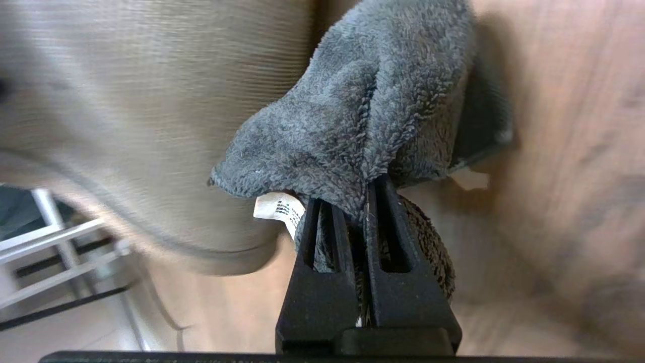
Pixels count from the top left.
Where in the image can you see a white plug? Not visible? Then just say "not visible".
not visible

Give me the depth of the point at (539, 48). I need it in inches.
The camera is 5.2 inches from the point at (539, 48).

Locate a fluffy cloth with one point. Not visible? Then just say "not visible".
(363, 101)

